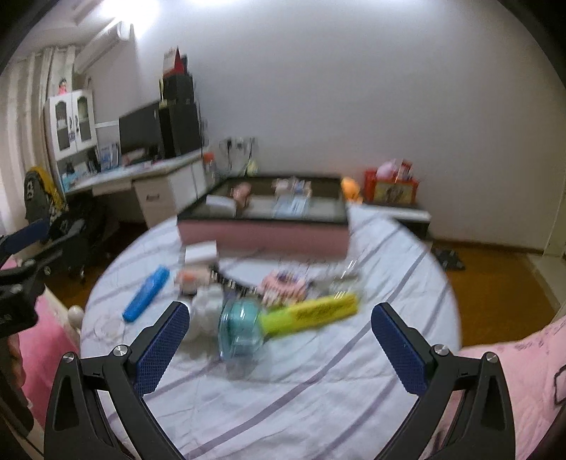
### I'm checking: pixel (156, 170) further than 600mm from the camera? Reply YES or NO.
YES.

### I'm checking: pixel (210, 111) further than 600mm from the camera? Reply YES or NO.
YES.

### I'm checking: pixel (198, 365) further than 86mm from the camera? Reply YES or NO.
YES.

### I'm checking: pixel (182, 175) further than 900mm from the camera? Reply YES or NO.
YES.

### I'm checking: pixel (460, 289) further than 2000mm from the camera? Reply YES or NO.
NO.

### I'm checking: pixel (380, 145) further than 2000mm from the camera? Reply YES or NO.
NO.

